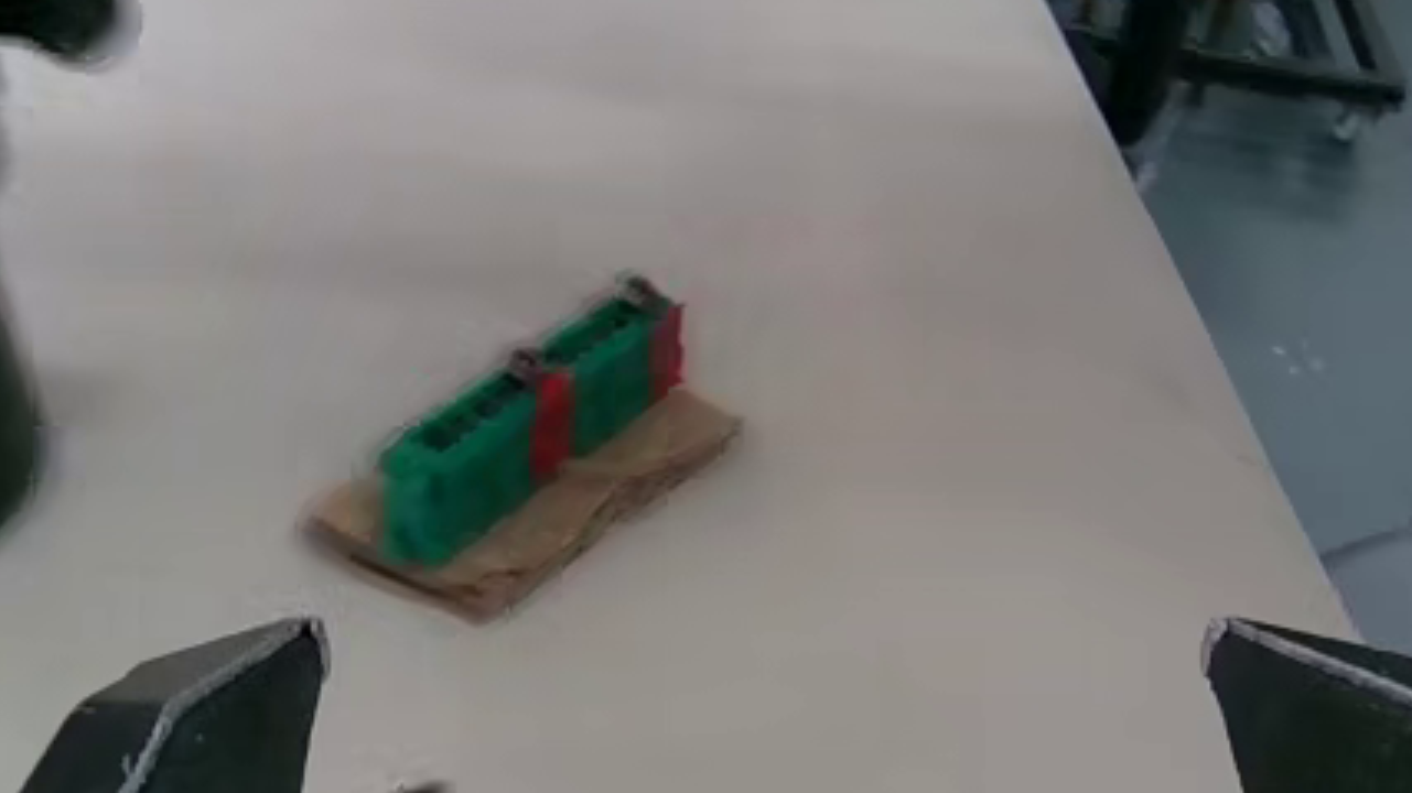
The green terminal block at (x=464, y=467) is roughly 0.5 inches across.
The z-distance from the camera to the green terminal block at (x=464, y=467) is 5.8 inches.
